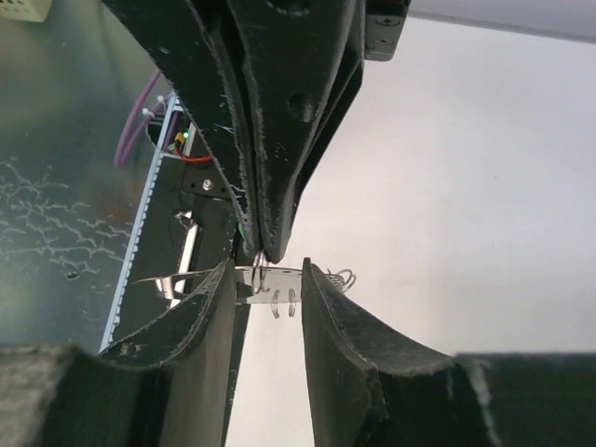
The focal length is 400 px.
Which of the point at (128, 350) or the point at (148, 217) is the shorter distance from the camera? It looks like the point at (128, 350) is nearer.
The point at (47, 193) from the point at (390, 160), distance? roughly 456mm
Has the point at (47, 193) got more than 900mm of space between it and the camera? Yes or no? no
Work out how far the point at (108, 101) is from the camera's viewpoint. Close to 546mm.
the point at (390, 160) or the point at (242, 71) nearer to camera I'd say the point at (242, 71).
How far from the camera would you say the point at (405, 306) is? The depth is 497mm.
